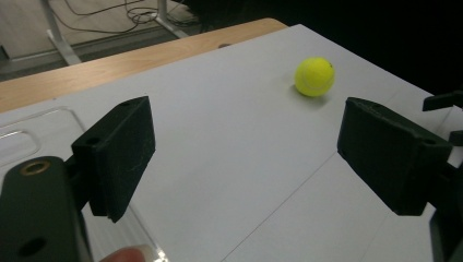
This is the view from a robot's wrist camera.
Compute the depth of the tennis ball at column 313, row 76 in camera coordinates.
Close to 37.8 centimetres.
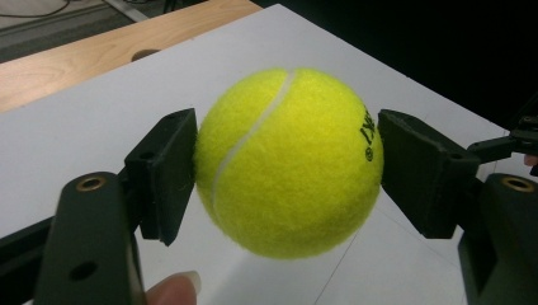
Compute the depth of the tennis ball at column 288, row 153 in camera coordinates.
Close to 8.3 centimetres.
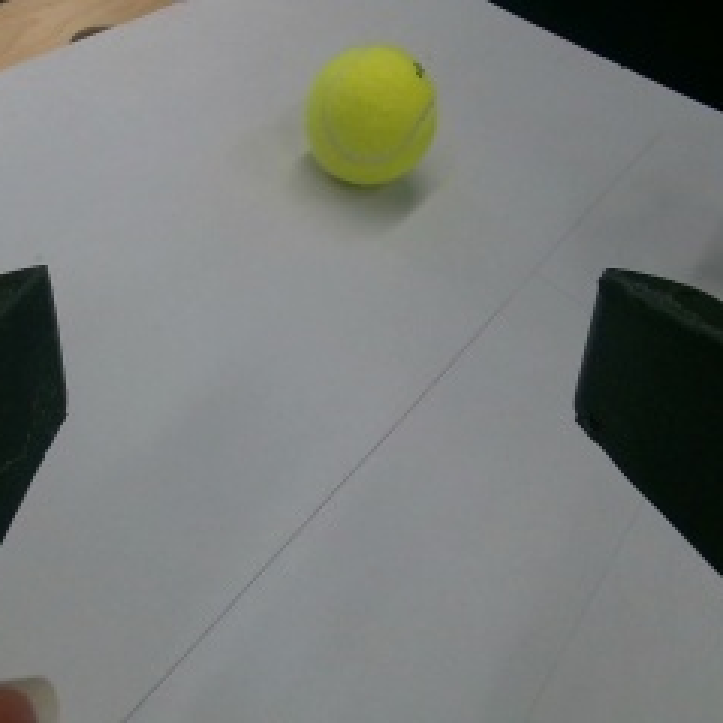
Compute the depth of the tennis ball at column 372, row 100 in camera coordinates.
Close to 30.0 centimetres.
